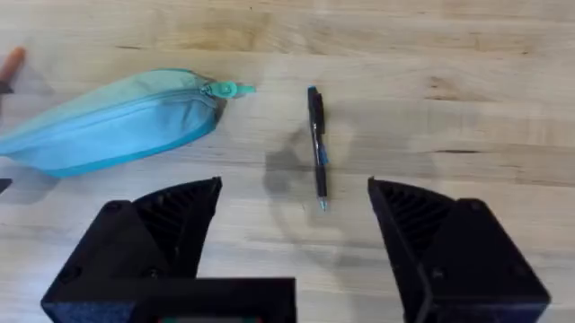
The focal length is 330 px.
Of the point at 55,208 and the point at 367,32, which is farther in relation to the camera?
the point at 55,208

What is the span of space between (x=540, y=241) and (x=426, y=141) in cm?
17.8

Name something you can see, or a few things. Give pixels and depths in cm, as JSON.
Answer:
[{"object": "bag", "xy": [118, 121], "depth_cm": 31.4}]

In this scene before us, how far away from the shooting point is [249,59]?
38.9cm

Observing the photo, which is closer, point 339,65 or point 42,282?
point 339,65

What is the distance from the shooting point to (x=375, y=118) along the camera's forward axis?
15.12 inches

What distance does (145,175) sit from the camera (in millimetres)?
407

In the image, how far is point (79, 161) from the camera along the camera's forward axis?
1.211 ft

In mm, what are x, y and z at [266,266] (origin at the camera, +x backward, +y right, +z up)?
(-406, -31, -137)

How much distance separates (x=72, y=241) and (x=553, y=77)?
24.00 inches

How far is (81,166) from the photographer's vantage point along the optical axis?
0.382 meters

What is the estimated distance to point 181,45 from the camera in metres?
0.392

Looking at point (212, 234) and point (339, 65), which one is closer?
point (339, 65)

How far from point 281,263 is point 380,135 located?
0.641 feet

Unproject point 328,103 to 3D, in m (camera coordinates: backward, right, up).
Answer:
(-0.386, 0.043, 0.062)

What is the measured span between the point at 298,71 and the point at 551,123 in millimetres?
293

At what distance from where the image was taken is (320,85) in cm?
38.5

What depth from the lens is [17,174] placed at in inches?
16.43
